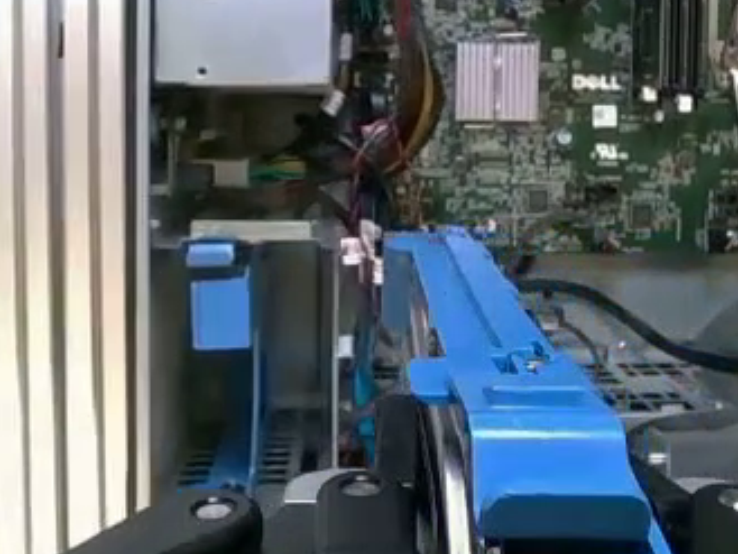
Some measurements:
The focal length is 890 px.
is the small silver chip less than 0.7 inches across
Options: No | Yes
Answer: No
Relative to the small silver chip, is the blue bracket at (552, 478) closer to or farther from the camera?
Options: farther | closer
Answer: closer
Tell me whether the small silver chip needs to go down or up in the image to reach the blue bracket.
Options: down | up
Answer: down
